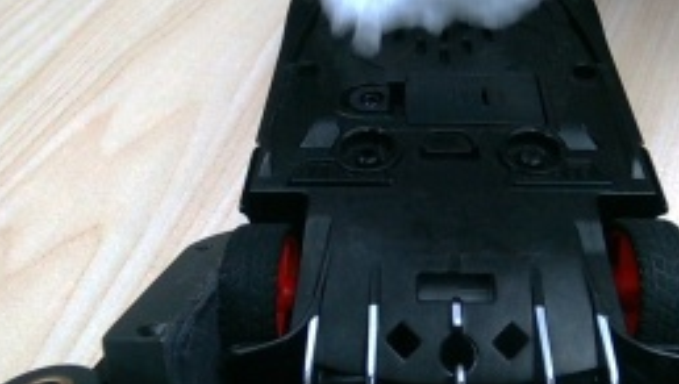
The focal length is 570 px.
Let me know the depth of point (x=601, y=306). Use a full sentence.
Point (x=601, y=306) has a depth from the camera of 0.067 m.
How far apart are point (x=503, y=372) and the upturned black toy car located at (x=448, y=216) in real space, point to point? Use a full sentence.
The distance from point (x=503, y=372) to the upturned black toy car located at (x=448, y=216) is 0.023 m.
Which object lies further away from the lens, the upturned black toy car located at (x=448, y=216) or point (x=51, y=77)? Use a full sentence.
Between the upturned black toy car located at (x=448, y=216) and point (x=51, y=77), the one lying at greater depth is point (x=51, y=77).
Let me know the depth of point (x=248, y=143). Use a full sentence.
In camera coordinates, point (x=248, y=143) has a depth of 0.152 m.
